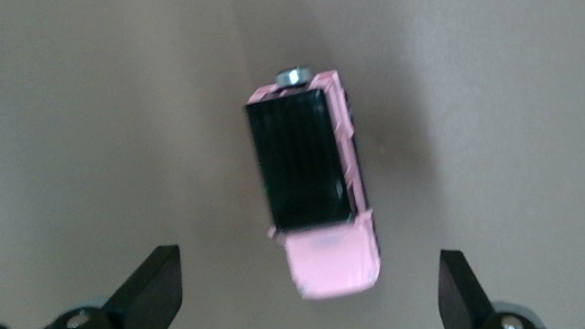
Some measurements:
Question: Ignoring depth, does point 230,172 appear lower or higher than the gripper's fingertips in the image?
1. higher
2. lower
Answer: 1.

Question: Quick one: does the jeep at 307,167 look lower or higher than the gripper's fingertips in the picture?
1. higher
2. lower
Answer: 1.

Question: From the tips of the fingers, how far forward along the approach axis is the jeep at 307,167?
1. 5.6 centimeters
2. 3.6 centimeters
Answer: 2.

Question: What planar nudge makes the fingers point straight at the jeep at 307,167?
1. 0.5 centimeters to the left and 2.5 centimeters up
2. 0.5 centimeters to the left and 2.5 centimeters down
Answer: 1.

